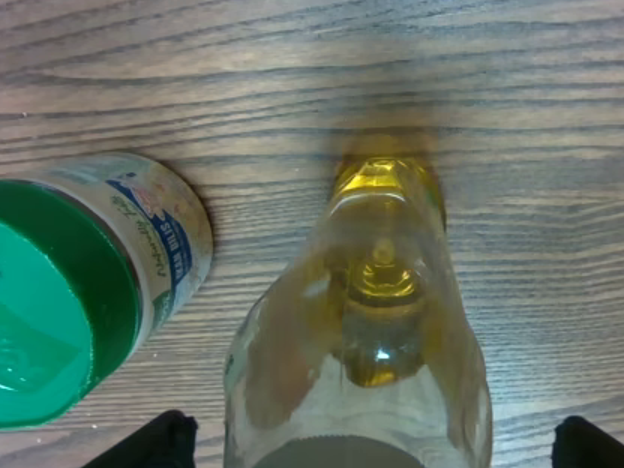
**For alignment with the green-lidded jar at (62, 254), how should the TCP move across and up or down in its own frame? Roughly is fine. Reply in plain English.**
8 cm to the left and 2 cm up in the gripper's frame.

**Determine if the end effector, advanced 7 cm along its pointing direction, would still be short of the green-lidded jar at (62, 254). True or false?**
false

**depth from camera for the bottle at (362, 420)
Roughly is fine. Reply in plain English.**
Somewhere near 7 cm.

